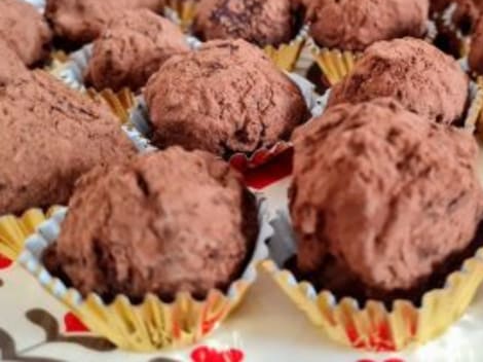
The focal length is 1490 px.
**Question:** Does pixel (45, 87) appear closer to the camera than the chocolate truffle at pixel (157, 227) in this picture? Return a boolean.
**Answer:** false

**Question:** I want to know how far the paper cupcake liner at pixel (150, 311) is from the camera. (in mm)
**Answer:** 242

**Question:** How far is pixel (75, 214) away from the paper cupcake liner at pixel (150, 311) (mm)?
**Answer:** 21

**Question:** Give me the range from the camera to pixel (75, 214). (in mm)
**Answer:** 249

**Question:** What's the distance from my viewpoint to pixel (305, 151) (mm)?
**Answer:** 246

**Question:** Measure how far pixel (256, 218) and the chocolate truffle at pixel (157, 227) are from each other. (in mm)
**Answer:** 21

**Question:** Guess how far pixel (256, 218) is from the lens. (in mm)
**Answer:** 256

